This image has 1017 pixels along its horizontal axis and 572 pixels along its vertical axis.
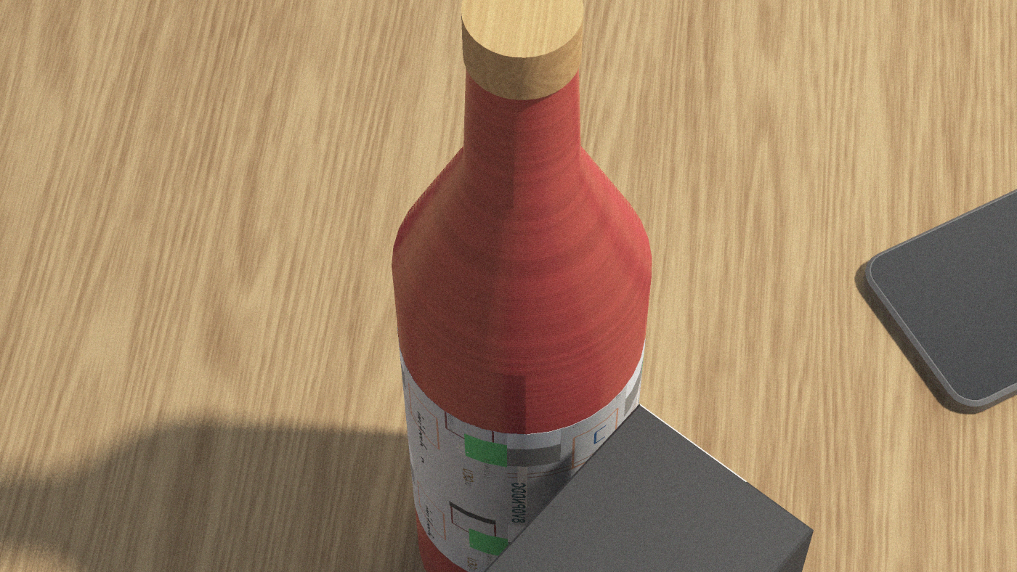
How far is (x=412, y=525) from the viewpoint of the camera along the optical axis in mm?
766

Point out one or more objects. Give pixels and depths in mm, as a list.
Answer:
- bottle (515,293): 570 mm

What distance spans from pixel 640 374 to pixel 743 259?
0.194m

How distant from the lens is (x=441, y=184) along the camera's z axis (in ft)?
1.894

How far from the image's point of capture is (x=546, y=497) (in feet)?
2.148

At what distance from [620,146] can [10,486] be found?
10.98 inches

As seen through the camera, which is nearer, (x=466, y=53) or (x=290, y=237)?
(x=466, y=53)

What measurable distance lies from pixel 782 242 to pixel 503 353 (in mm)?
275

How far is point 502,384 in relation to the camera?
592mm

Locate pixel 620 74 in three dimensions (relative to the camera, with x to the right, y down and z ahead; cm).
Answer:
(4.7, -8.9, 87.6)

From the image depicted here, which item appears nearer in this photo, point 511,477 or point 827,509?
point 511,477

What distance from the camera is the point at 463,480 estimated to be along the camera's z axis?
2.145 feet

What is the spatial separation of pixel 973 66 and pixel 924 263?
4.29 inches

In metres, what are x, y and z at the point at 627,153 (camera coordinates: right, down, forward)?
(0.049, -0.054, 0.854)

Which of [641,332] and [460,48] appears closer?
[641,332]

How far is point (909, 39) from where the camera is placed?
885mm

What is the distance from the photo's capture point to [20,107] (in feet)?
2.847

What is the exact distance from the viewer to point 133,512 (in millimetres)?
769
